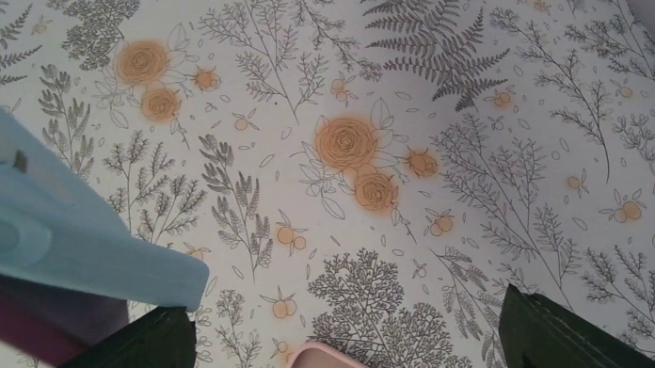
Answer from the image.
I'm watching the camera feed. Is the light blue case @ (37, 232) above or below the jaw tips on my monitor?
Above.
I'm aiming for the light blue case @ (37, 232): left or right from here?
Left.
